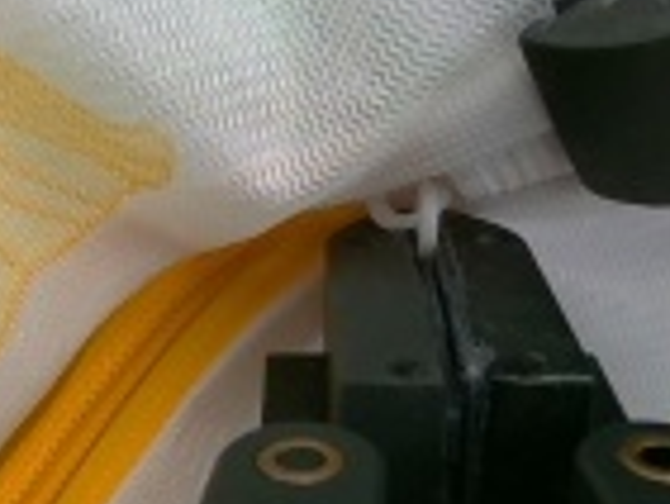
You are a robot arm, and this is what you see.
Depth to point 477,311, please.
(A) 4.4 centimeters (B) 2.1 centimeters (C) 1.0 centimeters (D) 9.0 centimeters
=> (D)
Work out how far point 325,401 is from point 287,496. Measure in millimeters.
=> 22 millimeters
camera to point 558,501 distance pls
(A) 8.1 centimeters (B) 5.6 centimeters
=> (A)
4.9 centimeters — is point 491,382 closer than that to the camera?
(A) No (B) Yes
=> (A)
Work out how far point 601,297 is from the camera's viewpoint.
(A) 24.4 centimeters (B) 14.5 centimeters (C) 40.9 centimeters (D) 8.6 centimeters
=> (B)
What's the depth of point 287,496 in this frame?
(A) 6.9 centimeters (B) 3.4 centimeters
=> (A)
